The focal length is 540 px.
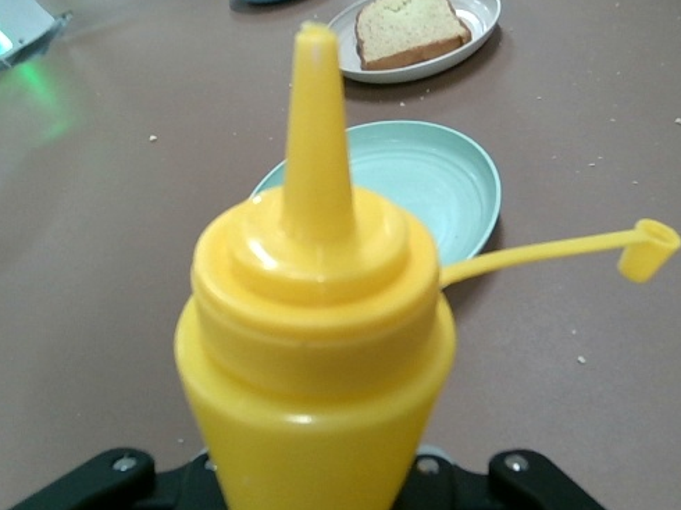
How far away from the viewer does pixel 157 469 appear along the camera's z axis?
306mm

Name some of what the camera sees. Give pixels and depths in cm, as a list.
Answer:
- yellow squeeze bottle (318, 350): 7.8 cm

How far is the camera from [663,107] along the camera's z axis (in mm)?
405

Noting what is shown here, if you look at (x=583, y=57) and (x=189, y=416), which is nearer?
(x=189, y=416)

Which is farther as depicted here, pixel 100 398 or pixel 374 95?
pixel 374 95

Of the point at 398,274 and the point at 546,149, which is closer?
the point at 398,274

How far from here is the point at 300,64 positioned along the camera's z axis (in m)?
0.080

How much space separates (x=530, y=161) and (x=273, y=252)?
0.370 m

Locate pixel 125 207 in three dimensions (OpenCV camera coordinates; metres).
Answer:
(-0.208, -0.046, 0.527)

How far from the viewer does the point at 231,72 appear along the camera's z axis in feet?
2.155

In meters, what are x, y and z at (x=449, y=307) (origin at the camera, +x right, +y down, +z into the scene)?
(0.070, 0.034, 0.344)

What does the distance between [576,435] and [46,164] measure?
24.42 inches

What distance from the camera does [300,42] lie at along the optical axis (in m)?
0.081

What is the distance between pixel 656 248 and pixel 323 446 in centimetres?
18.8

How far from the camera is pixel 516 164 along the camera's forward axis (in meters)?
0.411

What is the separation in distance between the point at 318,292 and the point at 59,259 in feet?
1.620

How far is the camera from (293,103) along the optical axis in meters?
0.081

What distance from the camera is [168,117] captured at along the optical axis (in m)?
0.626
